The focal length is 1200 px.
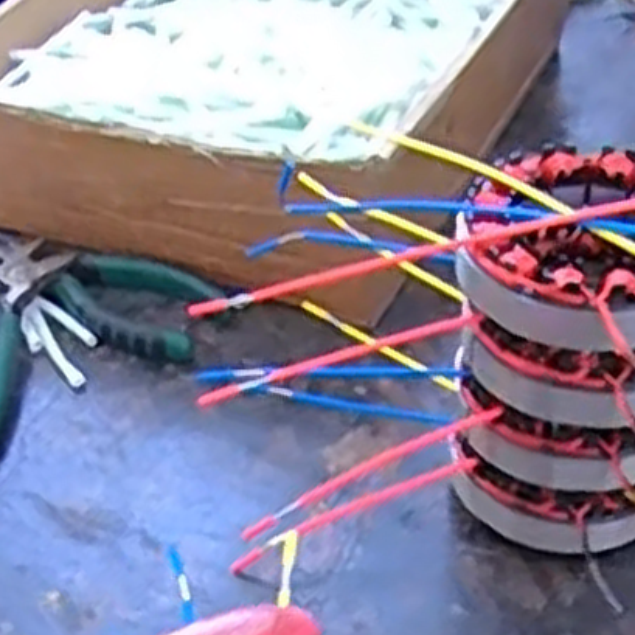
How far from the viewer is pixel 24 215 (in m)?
0.61

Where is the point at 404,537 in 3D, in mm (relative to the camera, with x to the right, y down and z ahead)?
(34, 87, 468)

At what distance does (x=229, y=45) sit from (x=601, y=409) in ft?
1.02

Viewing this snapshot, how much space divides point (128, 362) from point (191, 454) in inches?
2.61

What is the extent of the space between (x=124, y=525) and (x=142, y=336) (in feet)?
0.34

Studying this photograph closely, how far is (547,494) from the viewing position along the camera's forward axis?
0.44 metres

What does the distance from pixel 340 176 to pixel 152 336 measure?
11.4cm

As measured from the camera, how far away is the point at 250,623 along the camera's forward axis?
1.200 feet

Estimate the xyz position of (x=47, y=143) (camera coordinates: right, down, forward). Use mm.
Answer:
(-127, -81, 569)

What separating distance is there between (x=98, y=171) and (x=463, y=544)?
0.25 m

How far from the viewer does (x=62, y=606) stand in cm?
44.7

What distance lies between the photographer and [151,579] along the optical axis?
45.4 centimetres

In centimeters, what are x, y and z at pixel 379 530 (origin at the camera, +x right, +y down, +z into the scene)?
(2.5, 8.4, 47.2)

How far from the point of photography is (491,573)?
1.476ft

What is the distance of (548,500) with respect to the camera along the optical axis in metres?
0.44

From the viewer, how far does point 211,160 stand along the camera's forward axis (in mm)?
531

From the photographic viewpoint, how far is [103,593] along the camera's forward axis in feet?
1.48

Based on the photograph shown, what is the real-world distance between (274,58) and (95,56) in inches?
3.70
